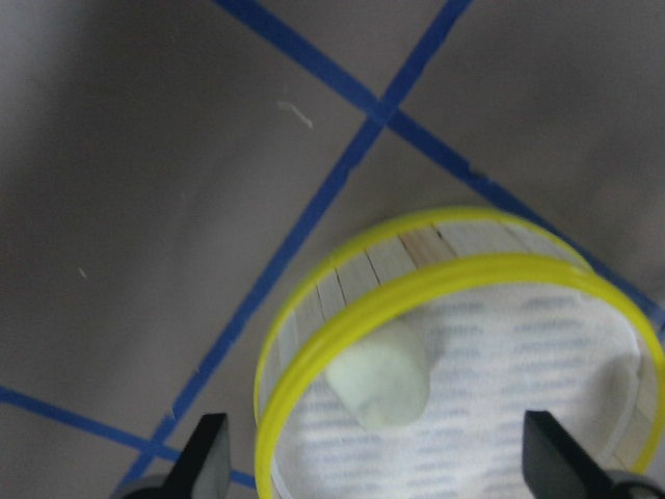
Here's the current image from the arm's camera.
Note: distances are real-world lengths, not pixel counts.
- Say how far the point at <77, 296> is from the point at <125, 63>.
- I get 11.9 centimeters.
- Taking the point at <562, 92> as the closer one, how much farther is the point at <604, 385>?
- About 4.9 centimeters.
- Am I right that the point at <125, 63> is closer to the camera than the point at <77, 296>, or not?
- yep
- How far away from the viewer does the point at <358, 232> sit?
- That's 25.1 centimeters.
- distance camera the point at <295, 32>
- Its depth is about 20.7 centimeters.
- The point at <534, 76> — depth?
- Looks like 23.0 centimeters.
- Compute the norm of the vector from the point at <358, 232> to the point at <295, 32>.
- About 10.0 centimeters.
- How far is the point at <562, 92> located from the point at <604, 385>?
- roughly 17.2 centimeters
